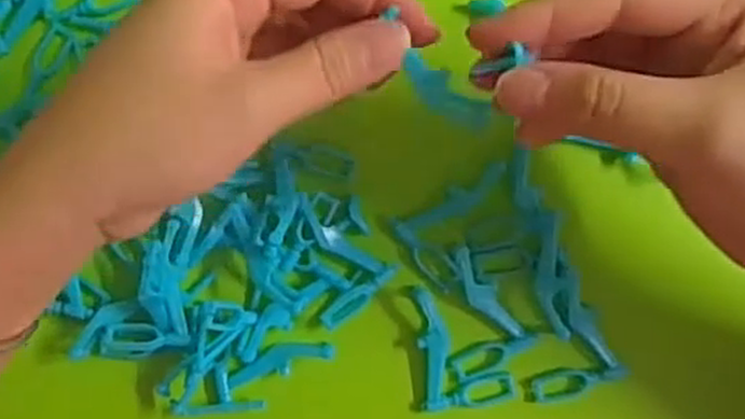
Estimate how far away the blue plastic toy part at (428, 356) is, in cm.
33.8
